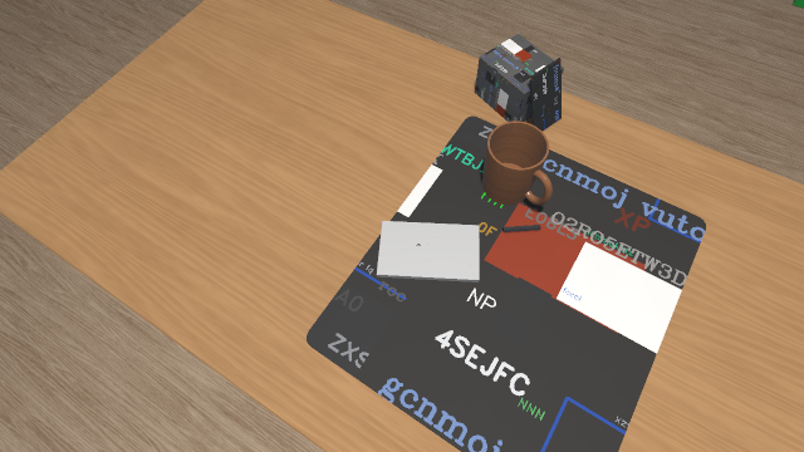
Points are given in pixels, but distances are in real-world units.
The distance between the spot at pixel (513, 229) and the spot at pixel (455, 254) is 3 inches.
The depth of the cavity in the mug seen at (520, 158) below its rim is 3 inches.
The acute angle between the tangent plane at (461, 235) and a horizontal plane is 0°.
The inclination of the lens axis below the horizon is 62°.
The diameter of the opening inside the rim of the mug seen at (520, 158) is 3 inches.
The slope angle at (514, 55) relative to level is 0°.
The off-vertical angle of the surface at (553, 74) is 21°.
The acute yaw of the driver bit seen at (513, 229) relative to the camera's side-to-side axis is 3°.
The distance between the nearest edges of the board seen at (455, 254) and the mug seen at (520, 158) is 2 inches.
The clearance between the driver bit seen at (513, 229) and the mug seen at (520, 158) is 1 inch.
